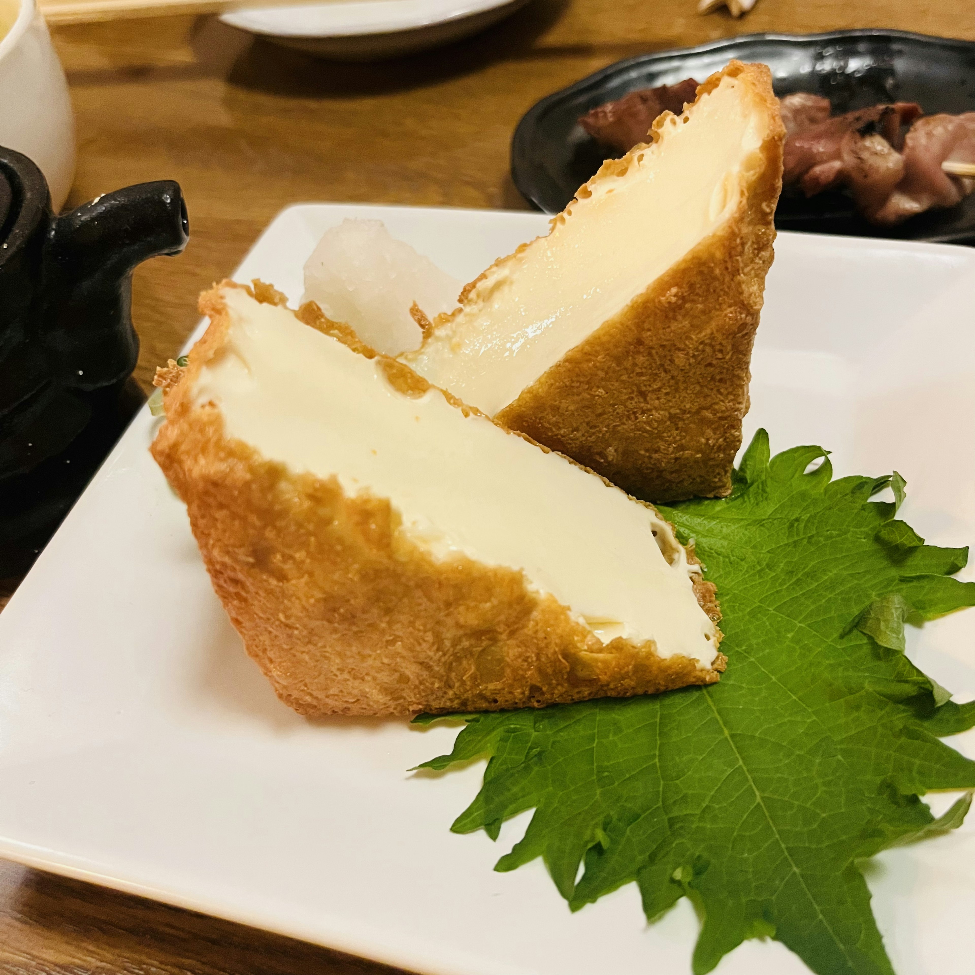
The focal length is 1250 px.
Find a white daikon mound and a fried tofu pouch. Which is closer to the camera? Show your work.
White daikon mound: at (375, 285), depth ≈ 23.5 cm
Fried tofu pouch: at (412, 531), depth ≈ 17.2 cm
Depths: 17.2 < 23.5
Closer to the camera: fried tofu pouch
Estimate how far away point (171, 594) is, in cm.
20.9
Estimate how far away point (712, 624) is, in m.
0.20
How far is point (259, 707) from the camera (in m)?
0.20
